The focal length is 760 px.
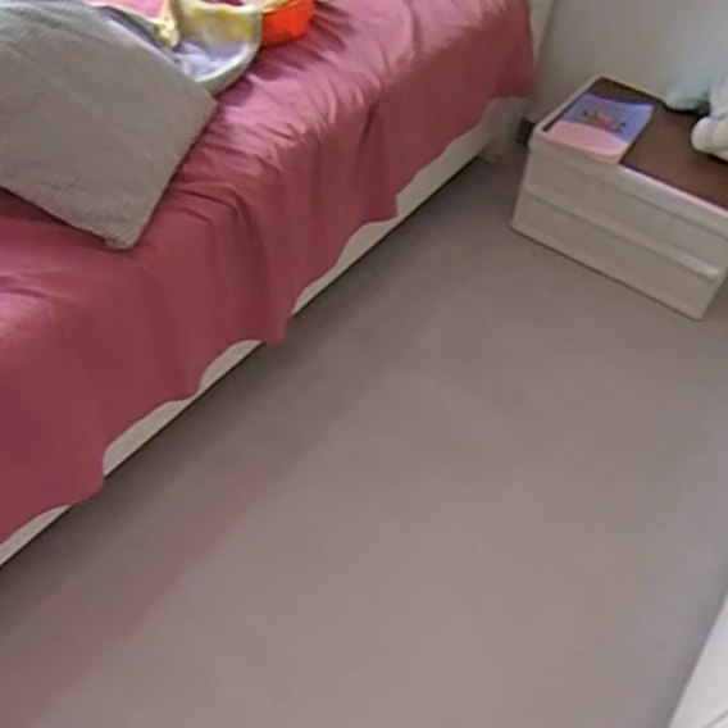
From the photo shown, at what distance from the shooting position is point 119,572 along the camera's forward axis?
52.84 inches

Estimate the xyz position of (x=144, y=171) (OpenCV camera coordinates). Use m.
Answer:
(-0.298, -0.262, 1.033)

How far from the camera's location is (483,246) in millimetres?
1760

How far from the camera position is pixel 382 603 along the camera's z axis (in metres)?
1.37

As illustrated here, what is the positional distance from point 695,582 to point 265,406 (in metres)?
0.82

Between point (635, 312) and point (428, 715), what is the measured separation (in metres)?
1.00

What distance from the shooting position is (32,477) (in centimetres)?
106.5

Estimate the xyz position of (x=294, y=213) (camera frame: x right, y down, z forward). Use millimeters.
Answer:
(-118, -255, 1291)

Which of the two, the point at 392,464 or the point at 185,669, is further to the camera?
the point at 392,464

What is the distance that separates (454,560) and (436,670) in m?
0.19

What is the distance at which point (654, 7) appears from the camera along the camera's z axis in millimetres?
1581

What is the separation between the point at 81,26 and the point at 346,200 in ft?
1.61

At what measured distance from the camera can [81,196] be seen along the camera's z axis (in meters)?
1.03

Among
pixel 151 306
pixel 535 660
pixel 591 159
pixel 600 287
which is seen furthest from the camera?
pixel 600 287

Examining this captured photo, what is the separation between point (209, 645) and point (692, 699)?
30.81 inches

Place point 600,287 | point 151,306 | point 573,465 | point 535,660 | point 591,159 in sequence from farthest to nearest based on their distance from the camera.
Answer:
point 600,287 > point 591,159 > point 573,465 > point 535,660 > point 151,306

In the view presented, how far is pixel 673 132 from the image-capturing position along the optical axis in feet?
5.29

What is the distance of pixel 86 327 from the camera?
1.04m

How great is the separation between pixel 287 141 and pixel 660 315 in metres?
0.97

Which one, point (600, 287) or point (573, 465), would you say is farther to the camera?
point (600, 287)

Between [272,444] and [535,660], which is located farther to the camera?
[272,444]

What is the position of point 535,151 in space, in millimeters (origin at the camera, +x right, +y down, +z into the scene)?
(358, -443, 1592)

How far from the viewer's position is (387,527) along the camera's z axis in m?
1.41
